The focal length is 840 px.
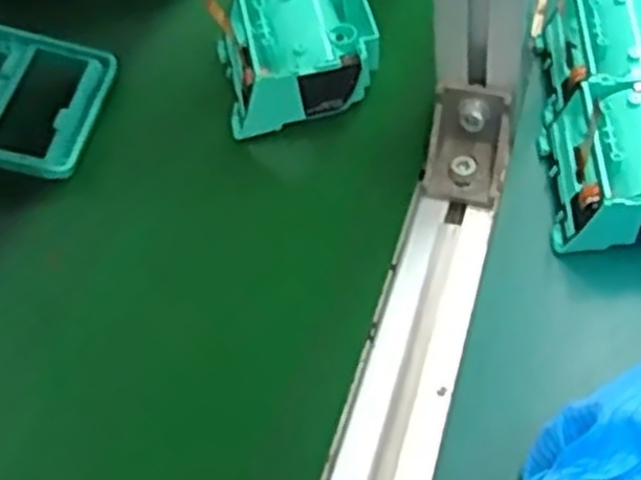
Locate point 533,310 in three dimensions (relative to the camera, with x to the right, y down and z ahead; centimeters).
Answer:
(9.5, 3.2, 36.3)

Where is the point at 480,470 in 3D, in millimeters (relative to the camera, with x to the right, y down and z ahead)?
(63, 90, 326)

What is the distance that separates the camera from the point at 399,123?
0.439 m

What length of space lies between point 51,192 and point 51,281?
49mm

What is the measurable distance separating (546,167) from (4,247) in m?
0.252

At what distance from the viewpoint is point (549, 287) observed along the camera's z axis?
1.199 feet

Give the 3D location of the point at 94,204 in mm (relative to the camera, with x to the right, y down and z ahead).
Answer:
(-103, -18, 438)

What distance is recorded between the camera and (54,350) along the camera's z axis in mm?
399

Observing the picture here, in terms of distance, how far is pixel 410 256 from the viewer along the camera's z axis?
0.389 metres

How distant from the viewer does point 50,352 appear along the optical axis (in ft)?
1.309

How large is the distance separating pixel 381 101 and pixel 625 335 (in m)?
0.178

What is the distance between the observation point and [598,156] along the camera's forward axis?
13.87 inches

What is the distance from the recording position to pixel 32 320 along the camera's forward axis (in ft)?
1.334

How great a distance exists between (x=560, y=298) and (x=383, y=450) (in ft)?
0.332

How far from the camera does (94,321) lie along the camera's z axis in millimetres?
407

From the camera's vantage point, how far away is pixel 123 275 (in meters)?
0.417
